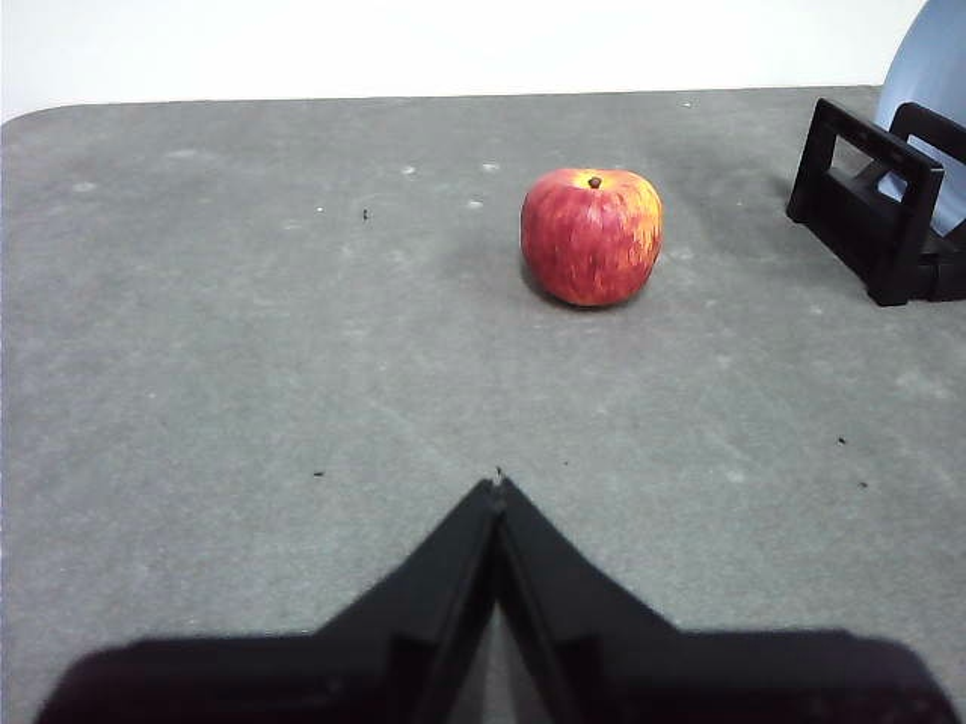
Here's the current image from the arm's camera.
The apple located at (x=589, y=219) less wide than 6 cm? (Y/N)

N

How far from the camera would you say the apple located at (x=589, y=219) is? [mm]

338 mm

